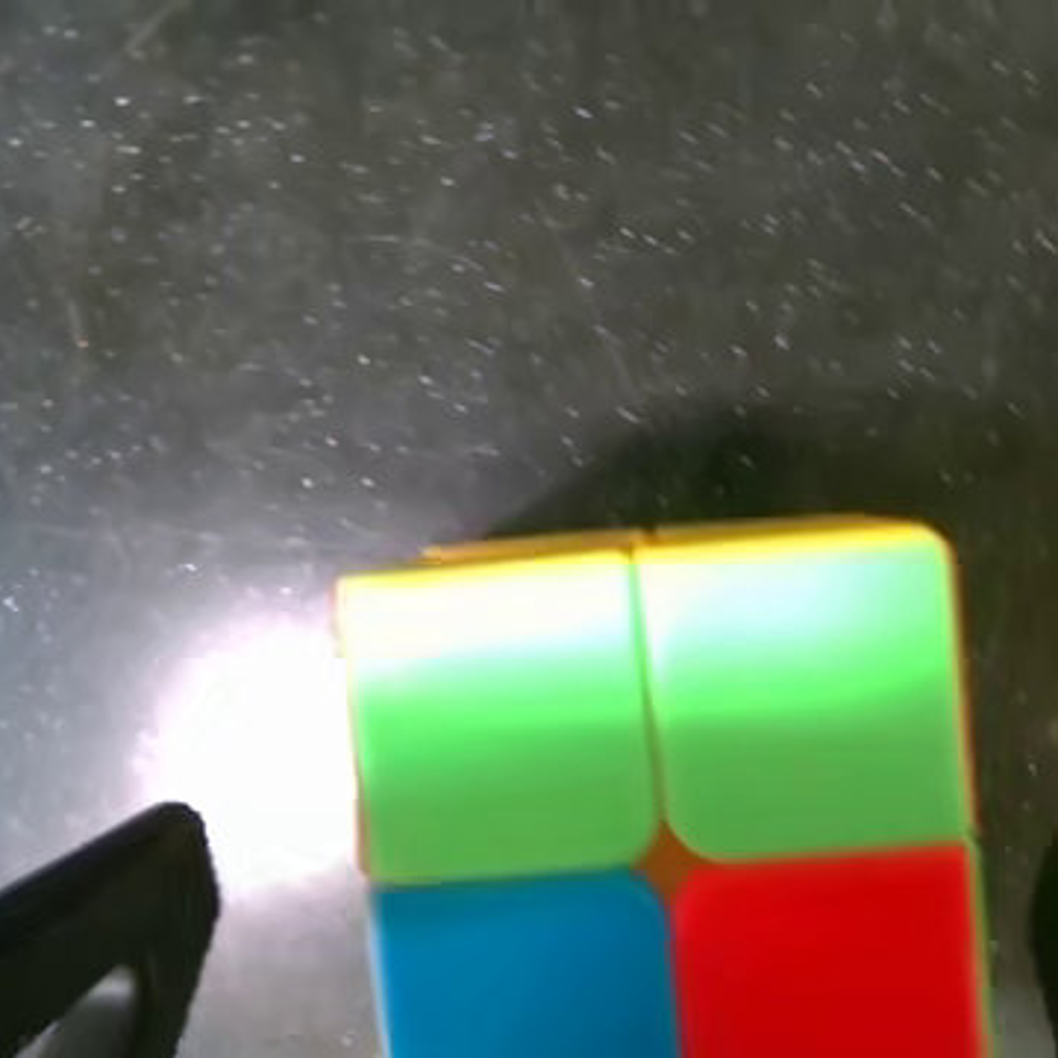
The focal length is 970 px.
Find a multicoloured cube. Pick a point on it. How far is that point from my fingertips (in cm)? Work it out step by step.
Where the fingertips would meet: pixel (626, 834), depth ≈ 9.9 cm
Multicoloured cube: pixel (659, 703), depth ≈ 7.9 cm
Ahead = object depth - fingertip depth = 7.9 - 9.9 = -2.0 cm
Right of the fingertips ≈ 0.3 cm
Down from the fingertips ≈ -1.7 cm
Straight-line distance = √(ahead² + right² + down²) = √((-2.0)² + 0.3² + (-1.7)²) = 2.6 cm
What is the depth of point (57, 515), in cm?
13.3
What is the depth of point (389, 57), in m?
0.129
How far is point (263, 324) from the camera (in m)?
0.131
